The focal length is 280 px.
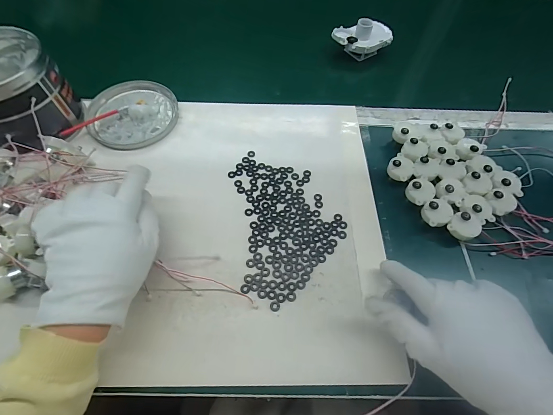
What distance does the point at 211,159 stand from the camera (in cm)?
39.3

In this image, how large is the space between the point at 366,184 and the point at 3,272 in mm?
417

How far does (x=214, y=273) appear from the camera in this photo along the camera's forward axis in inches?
12.39

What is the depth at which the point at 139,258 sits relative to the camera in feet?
0.837

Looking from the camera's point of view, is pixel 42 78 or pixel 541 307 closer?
pixel 541 307

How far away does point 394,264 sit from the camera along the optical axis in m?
0.293

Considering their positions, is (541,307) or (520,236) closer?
(541,307)

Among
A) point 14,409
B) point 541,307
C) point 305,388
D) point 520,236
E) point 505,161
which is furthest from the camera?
point 505,161

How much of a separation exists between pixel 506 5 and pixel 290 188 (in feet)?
2.373

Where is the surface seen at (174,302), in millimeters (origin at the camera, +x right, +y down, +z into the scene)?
(-107, 100, 298)

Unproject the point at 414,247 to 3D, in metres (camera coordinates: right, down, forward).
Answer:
(0.167, 0.048, 0.341)

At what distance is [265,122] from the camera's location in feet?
1.399

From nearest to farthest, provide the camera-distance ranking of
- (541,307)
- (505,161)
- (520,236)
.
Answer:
(541,307), (520,236), (505,161)

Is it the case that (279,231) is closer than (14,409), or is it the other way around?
(14,409)

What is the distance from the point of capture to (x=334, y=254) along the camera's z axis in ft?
1.084

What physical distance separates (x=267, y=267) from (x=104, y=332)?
163 millimetres

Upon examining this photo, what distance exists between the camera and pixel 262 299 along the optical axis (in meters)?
0.302

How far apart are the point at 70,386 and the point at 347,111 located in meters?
0.455

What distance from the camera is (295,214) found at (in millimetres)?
354

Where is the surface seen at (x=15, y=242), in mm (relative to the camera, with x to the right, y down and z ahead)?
(-278, 37, 299)

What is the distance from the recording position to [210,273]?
314 millimetres

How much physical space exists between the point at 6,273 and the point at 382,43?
61.9 centimetres

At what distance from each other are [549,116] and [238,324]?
55.6 centimetres
